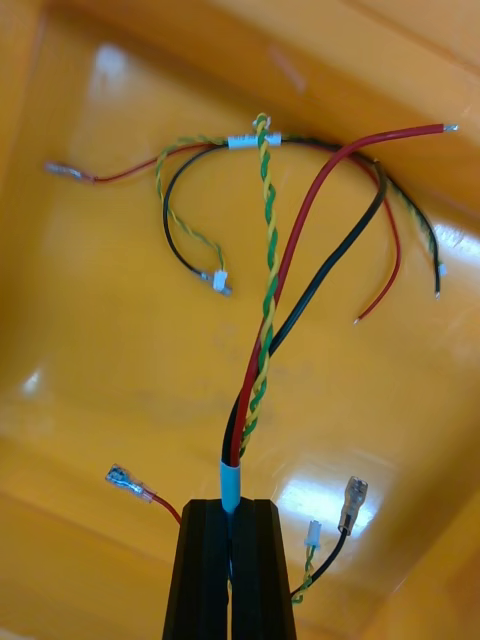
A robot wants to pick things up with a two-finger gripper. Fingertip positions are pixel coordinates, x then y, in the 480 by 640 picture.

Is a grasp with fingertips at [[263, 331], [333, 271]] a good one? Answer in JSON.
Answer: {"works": true}

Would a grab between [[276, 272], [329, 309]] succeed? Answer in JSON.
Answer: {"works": false, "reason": "blocked"}

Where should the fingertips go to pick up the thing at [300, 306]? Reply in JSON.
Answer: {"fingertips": [[256, 326], [358, 245]]}

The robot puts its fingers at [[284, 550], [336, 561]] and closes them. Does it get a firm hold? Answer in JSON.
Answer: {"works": true}

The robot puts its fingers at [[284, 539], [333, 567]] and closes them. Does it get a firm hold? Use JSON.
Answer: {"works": true}

